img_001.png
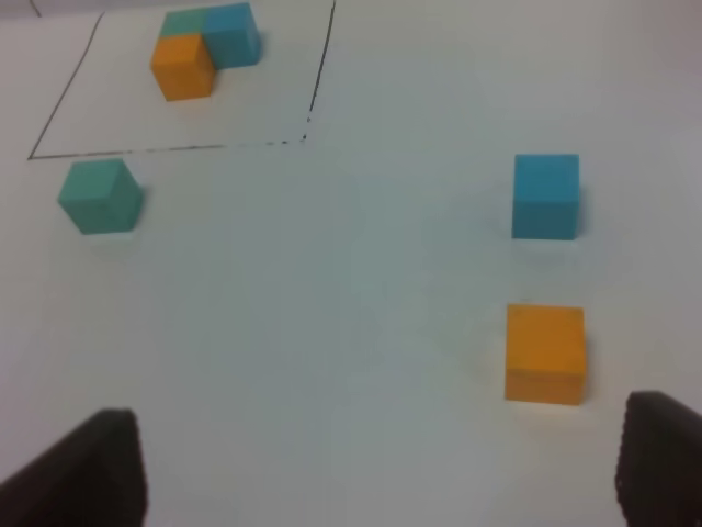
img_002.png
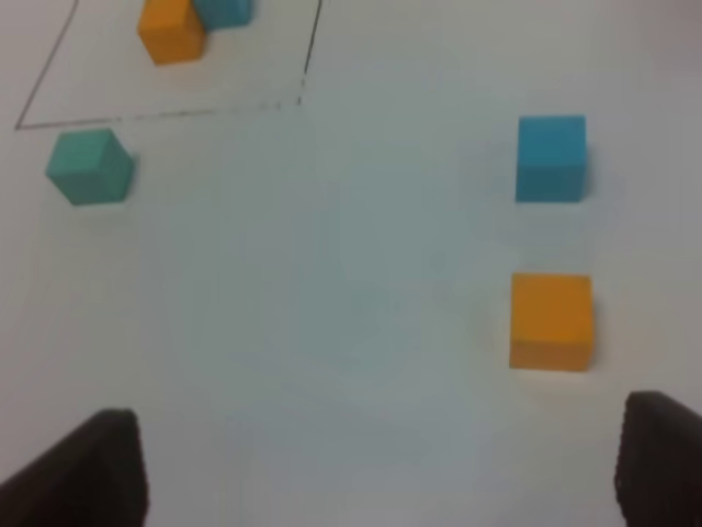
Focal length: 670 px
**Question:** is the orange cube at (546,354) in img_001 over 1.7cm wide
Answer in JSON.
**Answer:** {"estimate": true}

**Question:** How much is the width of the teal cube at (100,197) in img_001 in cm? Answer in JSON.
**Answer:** {"estimate_cm": 6.1}

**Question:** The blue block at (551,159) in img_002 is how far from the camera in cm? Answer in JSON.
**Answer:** {"estimate_cm": 40.0}

